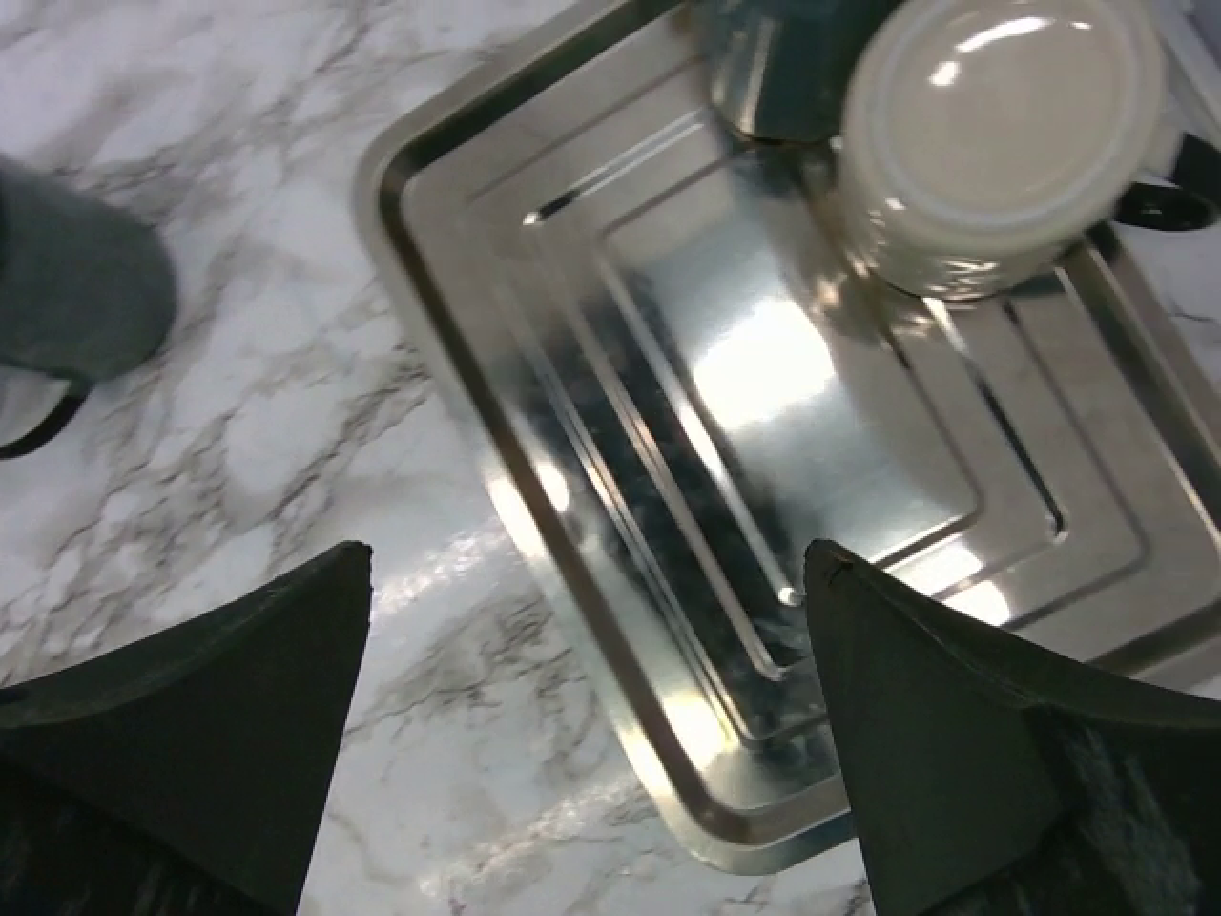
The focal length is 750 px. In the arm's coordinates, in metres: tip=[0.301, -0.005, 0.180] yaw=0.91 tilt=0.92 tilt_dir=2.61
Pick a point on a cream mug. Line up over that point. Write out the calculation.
Cream mug: pixel (993, 134)
Spot straight below the gripper: (668, 524)
Gap right in the image ≈ 0.102 m
Gap up in the image ≈ 0.113 m
Image right, in the arm's axes = (cos(yaw), sin(yaw)) = (cos(0.91), sin(0.91)) = (0.614, 0.790)
Image up, in the arm's axes = (-sin(yaw), cos(yaw)) = (-0.790, 0.614)
Move = gap right × image right + gap up × image up = 0.102 × (0.614, 0.790) + 0.113 × (-0.790, 0.614) = (-0.027, 0.150) m
New position = tip + move = (0.301, -0.005) + (-0.027, 0.150) = (0.274, 0.145) m
Length of the move = √((-0.027)² + 0.150²) = 0.152 m
Lined up already (within 0.02 m)? 0.152 ≥ 0.02, so no
